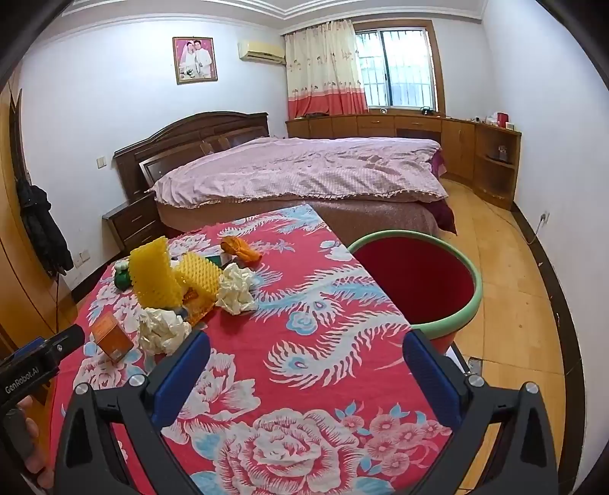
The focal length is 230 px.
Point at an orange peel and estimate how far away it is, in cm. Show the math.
Pixel: (240, 249)
Opposite edges: (221, 239), (259, 260)
Size in the image = √((259 - 221)² + (260 - 239)²) = 43 px
Real size ≈ 7.0 cm
Distance = focal length · real size / size in the image = 230 · 7.0 / 43 = 37.4 cm
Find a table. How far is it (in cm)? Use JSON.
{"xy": [305, 400], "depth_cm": 17.8}
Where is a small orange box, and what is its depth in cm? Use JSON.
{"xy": [111, 339], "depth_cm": 21.3}
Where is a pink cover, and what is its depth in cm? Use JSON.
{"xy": [305, 171], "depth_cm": 100.8}
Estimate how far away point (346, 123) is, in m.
2.765
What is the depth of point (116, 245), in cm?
157.9
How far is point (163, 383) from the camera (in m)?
0.063
